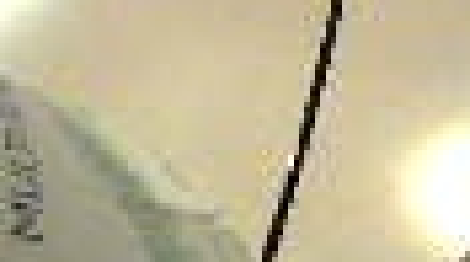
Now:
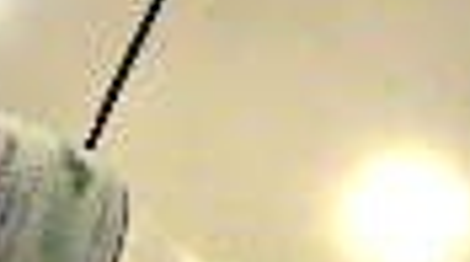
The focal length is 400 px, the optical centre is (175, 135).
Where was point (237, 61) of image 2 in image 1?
[463, 99]
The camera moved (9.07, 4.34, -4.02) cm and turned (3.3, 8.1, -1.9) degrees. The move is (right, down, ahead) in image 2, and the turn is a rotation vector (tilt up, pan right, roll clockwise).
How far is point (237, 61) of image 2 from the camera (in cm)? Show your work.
In image 1: (463, 99)
Lens distortion: too large to triangulate
Depth ~ 25.1 cm
